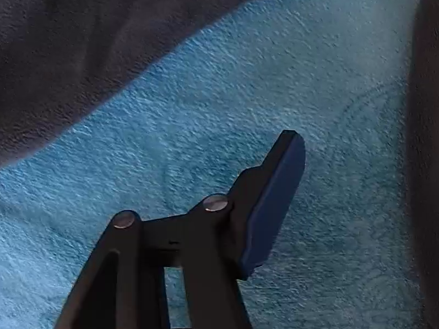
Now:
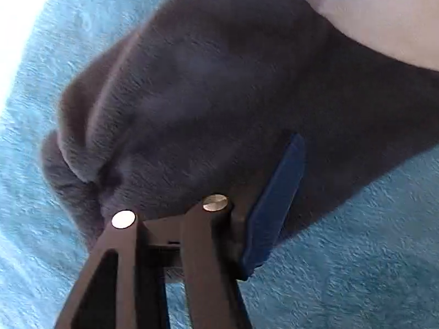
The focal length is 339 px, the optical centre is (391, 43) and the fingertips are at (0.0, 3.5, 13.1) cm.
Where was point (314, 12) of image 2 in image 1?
out of view
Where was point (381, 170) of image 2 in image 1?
[207, 18]
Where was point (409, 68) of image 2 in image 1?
out of view
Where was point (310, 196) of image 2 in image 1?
[123, 49]
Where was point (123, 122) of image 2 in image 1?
out of view
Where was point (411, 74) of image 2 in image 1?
out of view
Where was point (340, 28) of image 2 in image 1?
out of view
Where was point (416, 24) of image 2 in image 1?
out of view
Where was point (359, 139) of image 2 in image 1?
out of view
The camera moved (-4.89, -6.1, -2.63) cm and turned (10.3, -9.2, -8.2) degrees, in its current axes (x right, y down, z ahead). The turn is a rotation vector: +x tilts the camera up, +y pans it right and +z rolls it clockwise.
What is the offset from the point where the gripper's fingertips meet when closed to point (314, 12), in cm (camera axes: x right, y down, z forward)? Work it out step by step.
Match in image 1: out of view, so can't triangulate
Depth ~ 16.0 cm
Right of the camera = (x - centre x) * depth / focal length = (314 - 391) * 16.0 / 339 = -3.6 cm
Down from the camera = (y - centre y) * depth / focal length = (12 - 43) * 16.0 / 339 = -1.5 cm
From the fingertips = (right, down, depth) - fingertips = (-3.6, -1.5, 16.0) - (0.0, 3.5, 13.1) = (-3.6, -5.0, 2.9) cm
Is that point where the fingertips would close? no
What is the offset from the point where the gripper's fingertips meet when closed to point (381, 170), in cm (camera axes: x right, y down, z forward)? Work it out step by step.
Match in image 1: (207, 18)
Lens distortion: too large to triangulate
Depth ~ 16.2 cm
Right of the camera ~ -0.5 cm
Down from the camera ~ 6.4 cm
From the fingertips = (right, down, depth) - fingertips = (-0.5, 6.4, 16.2) - (0.0, 3.5, 13.1) = (-0.5, 2.9, 3.1) cm
Is that point where the fingertips would close? no
